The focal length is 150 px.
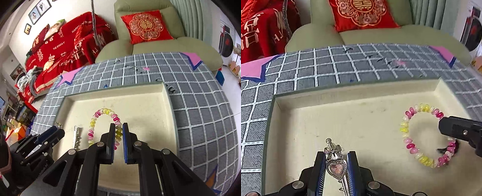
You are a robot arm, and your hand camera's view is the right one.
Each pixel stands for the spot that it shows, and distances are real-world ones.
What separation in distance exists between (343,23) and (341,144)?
0.81 m

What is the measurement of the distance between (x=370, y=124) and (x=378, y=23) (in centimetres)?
81.5

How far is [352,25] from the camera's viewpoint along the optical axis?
0.81 meters

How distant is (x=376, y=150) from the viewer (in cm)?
17.7

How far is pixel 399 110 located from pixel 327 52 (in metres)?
0.23

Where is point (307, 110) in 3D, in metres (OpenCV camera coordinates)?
(-0.080, 0.017, 0.215)

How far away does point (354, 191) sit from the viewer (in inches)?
2.60

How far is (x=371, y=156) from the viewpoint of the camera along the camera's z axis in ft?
0.56

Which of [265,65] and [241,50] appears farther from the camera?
[241,50]

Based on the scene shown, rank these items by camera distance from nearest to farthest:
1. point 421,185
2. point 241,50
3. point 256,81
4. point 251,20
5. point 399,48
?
point 421,185
point 256,81
point 399,48
point 251,20
point 241,50

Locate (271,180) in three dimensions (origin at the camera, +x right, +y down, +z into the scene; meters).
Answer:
(-0.091, 0.084, 0.118)

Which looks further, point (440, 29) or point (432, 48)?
point (440, 29)

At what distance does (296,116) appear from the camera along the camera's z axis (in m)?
0.20

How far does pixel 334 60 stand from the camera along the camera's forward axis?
329 millimetres

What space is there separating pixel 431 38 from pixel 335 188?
902 millimetres

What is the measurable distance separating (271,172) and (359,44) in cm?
36.9

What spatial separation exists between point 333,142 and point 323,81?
127mm

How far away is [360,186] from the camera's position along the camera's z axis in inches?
2.72

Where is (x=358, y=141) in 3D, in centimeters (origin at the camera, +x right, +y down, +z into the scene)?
(-0.3, 5.4, 18.4)

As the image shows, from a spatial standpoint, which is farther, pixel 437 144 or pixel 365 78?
pixel 365 78

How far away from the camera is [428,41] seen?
2.499ft

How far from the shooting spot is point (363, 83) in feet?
0.74

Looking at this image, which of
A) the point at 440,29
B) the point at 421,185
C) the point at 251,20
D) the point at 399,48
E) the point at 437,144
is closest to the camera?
the point at 421,185
